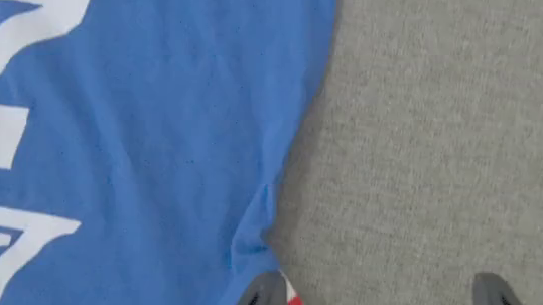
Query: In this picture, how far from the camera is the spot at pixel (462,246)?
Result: about 0.166 m
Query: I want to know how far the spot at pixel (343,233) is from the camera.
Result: about 0.181 m
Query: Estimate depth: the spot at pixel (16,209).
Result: about 0.205 m
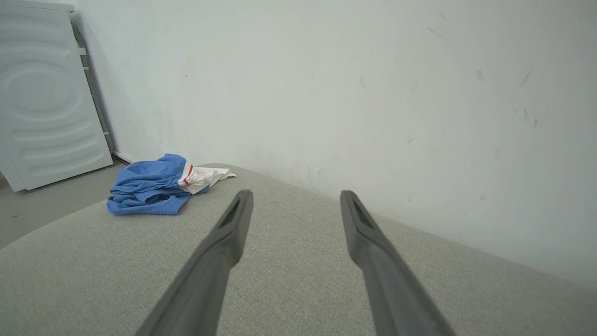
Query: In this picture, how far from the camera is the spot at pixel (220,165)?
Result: about 0.660 m
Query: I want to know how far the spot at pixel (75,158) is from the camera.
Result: about 1.293 m
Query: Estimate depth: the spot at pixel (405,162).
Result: about 0.482 m
